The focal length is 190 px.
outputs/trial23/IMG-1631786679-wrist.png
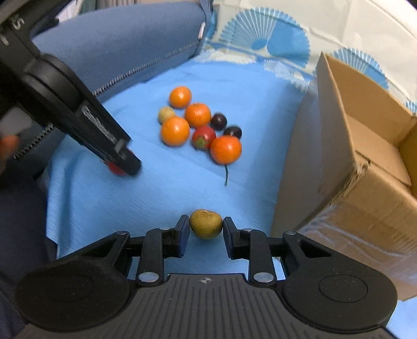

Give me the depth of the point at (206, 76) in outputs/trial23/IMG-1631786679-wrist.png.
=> around 15.6 in
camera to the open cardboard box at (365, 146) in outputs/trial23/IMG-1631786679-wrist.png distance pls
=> around 10.9 in
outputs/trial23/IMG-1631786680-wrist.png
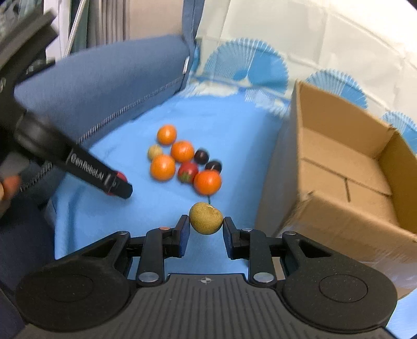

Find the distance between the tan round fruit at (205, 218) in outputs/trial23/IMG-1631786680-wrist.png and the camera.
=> around 5.5 in
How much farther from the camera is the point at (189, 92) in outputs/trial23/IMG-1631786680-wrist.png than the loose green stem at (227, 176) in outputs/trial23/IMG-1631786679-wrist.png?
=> 13.0 in
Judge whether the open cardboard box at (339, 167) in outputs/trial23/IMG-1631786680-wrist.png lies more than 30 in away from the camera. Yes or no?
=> no
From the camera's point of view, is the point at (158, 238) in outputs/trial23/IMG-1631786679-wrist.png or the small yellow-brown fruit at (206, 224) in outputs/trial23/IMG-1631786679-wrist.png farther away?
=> the small yellow-brown fruit at (206, 224) in outputs/trial23/IMG-1631786679-wrist.png
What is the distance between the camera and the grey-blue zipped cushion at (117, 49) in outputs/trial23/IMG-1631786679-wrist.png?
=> around 10.4 in
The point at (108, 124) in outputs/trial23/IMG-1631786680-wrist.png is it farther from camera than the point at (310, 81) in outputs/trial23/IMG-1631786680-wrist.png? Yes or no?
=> no
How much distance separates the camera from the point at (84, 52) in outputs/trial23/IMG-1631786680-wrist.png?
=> around 11.2 in
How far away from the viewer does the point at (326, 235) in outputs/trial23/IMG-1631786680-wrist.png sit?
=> around 5.1 in
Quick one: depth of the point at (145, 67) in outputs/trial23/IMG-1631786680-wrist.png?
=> around 15.5 in
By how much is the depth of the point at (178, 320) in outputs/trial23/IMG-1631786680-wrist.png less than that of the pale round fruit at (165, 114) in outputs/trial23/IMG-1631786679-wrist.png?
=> 9.2 in
